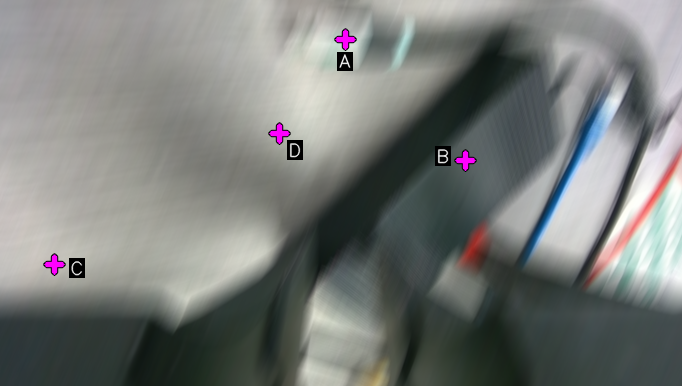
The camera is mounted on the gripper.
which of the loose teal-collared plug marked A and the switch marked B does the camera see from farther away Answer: switch
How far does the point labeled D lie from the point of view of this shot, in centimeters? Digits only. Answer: 14.0
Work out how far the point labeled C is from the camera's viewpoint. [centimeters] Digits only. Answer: 12.3
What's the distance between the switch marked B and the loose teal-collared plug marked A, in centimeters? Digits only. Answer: 7.4
